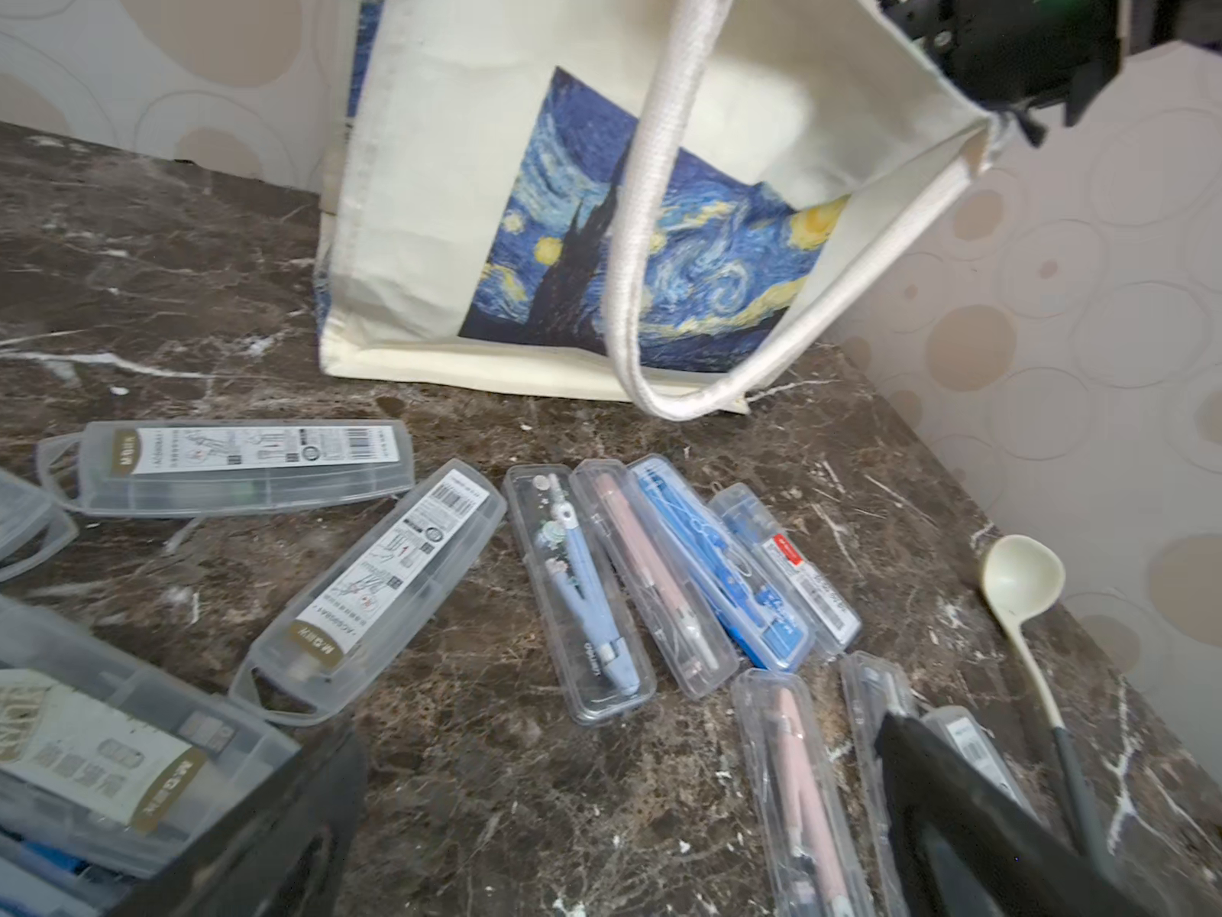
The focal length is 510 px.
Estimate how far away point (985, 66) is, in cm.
22.9
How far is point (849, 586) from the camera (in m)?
0.399
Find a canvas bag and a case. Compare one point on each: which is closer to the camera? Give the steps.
Canvas bag: pixel (526, 253), depth ≈ 25.8 cm
Case: pixel (353, 619), depth ≈ 21.0 cm
Comparison: 21.0 < 25.8
Closer: case
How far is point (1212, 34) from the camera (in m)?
0.196
